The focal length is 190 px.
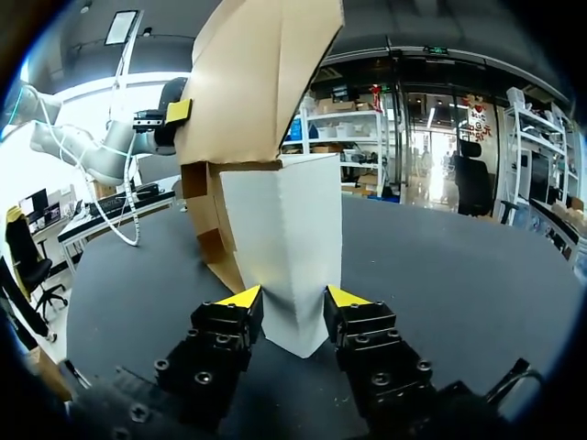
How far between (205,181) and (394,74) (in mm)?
3633

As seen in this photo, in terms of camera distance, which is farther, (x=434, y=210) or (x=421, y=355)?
(x=434, y=210)

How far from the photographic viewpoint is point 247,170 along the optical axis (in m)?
0.081

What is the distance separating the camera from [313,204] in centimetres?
8.4

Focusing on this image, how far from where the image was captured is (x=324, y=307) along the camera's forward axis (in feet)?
0.341

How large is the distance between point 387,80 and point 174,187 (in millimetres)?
3848

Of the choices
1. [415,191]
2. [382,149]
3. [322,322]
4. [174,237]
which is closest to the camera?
[322,322]

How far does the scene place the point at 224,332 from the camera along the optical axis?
68mm

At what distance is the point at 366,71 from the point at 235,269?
14.034 ft

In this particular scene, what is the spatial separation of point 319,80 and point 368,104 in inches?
85.77

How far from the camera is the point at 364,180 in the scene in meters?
2.557

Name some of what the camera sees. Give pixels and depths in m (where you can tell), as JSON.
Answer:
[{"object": "white block", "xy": [285, 230], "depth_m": 0.078}, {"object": "brown box", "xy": [258, 82]}]

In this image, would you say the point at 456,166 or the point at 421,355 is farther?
the point at 456,166

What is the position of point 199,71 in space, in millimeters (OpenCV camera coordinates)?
(-97, -151, 135)

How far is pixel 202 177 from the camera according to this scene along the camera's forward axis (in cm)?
23.0

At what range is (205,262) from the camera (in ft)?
0.799

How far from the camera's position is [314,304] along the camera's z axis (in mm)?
103

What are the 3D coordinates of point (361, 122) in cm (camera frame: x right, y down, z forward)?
(94.4, -138.7, 237.9)
